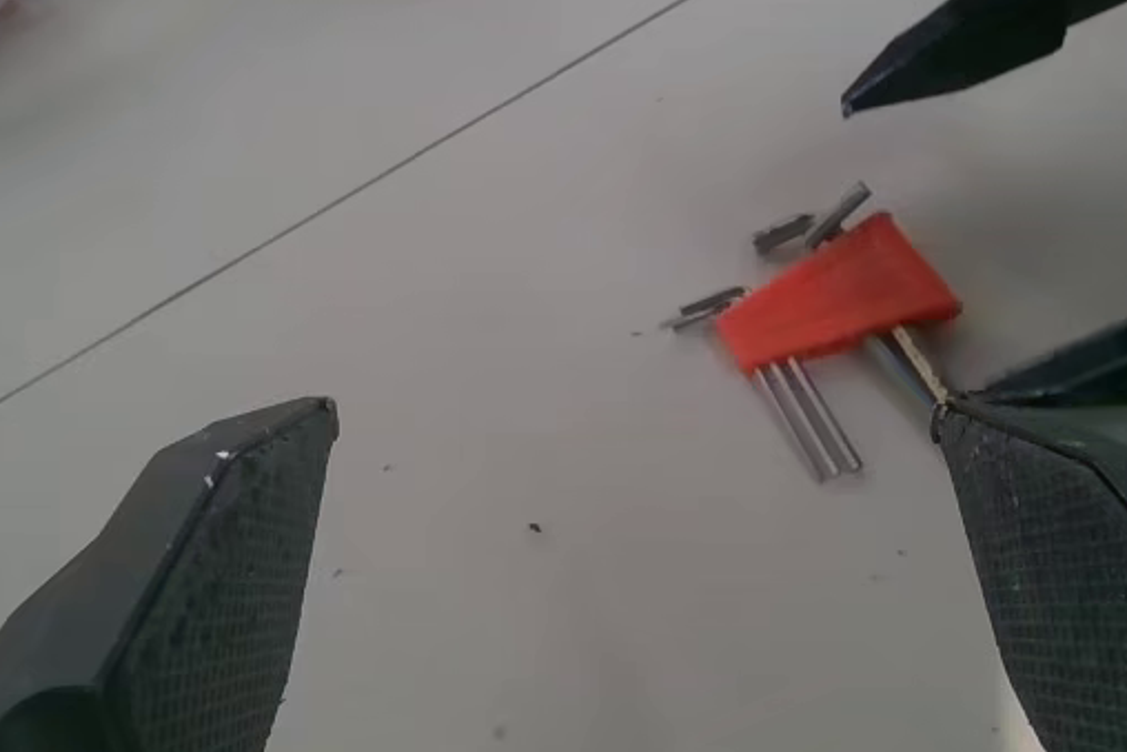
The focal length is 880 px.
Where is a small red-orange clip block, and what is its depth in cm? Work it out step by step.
Location: (864, 287)
Edges: (743, 370), (923, 260)
Span in the image = √((923 - 743)² + (370 - 260)²) = 211 px
Physical span ≈ 4.8 cm
Depth = focal length × physical span / span in the image = 880 × 4.8 / 211 = 20.0 cm
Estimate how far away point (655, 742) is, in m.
0.149
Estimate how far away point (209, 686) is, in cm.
6.8
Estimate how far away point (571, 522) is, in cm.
18.0
